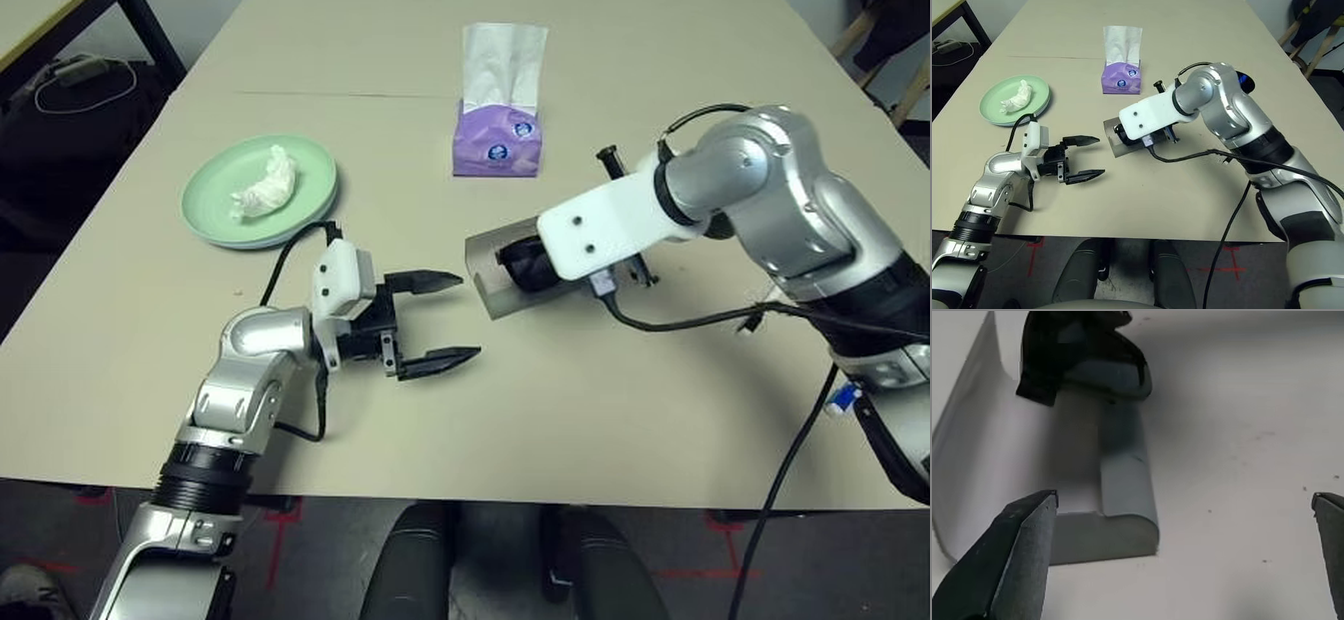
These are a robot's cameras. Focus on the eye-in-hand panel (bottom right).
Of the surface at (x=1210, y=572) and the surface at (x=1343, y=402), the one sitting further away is the surface at (x=1343, y=402).
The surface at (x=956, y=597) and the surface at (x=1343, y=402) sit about 24 centimetres from each other.
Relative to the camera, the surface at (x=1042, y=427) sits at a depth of 25 centimetres.
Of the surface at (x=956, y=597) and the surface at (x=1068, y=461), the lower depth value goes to the surface at (x=956, y=597).
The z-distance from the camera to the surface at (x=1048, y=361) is 16 centimetres.
